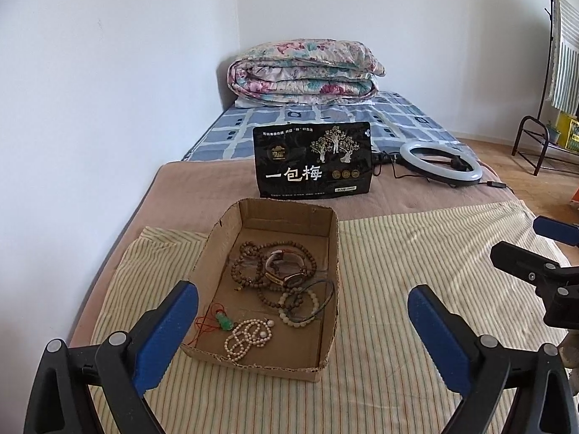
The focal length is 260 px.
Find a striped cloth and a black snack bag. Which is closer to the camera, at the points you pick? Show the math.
Striped cloth: at (404, 266), depth ≈ 38.3 cm
Black snack bag: at (312, 161), depth ≈ 51.0 cm
Depths: 38.3 < 51.0
Answer: striped cloth
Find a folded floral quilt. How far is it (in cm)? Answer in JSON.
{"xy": [304, 73], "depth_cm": 108.6}
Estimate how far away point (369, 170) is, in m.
0.518
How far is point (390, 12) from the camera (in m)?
1.221
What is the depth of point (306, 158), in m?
0.506
